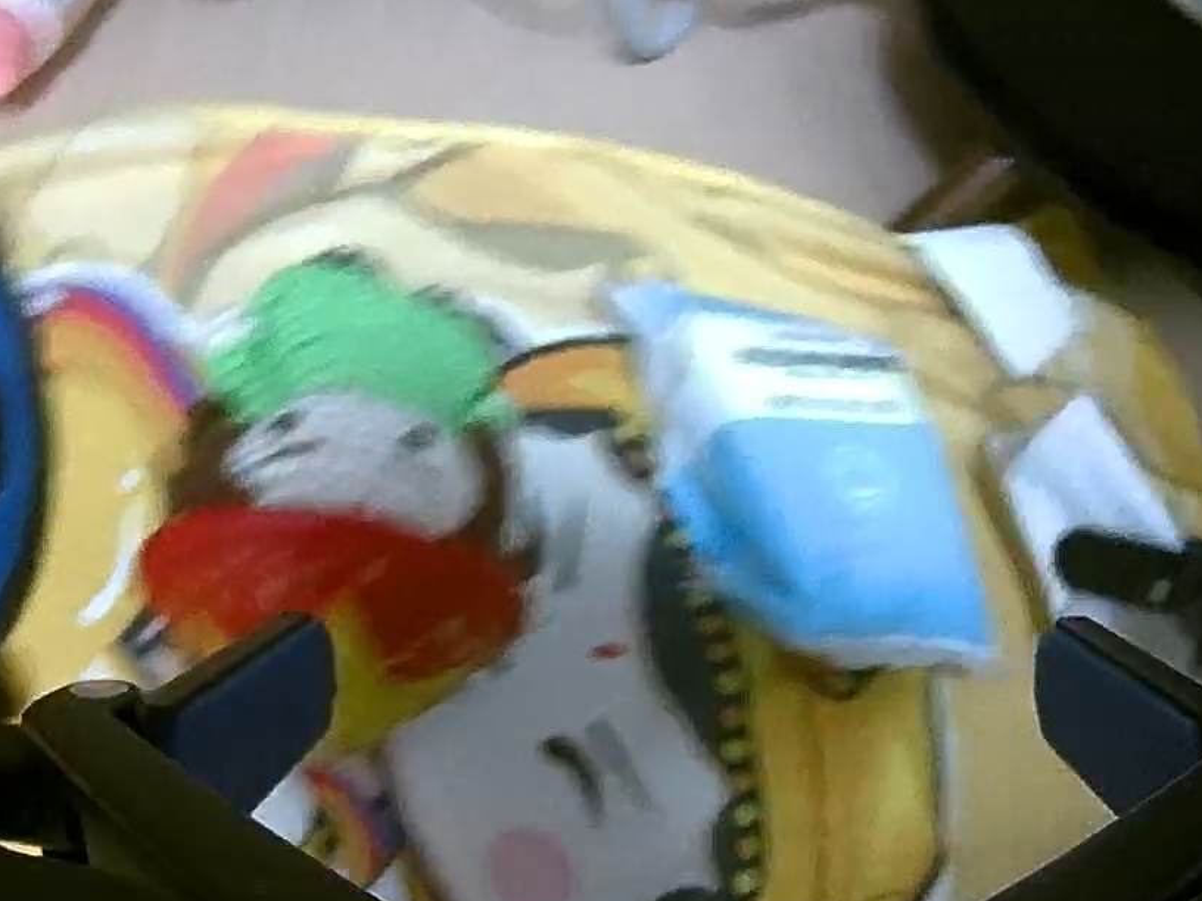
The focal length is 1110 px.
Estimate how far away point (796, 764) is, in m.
0.26
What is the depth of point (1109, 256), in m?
0.46
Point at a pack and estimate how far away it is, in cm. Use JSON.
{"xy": [810, 502], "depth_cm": 25.3}
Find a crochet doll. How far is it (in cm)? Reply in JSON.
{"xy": [355, 446], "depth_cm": 19.5}
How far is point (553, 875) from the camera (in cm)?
22.0
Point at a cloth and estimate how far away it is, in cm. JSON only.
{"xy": [827, 770], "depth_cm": 26.0}
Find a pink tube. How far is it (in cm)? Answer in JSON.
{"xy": [16, 33], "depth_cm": 26.8}
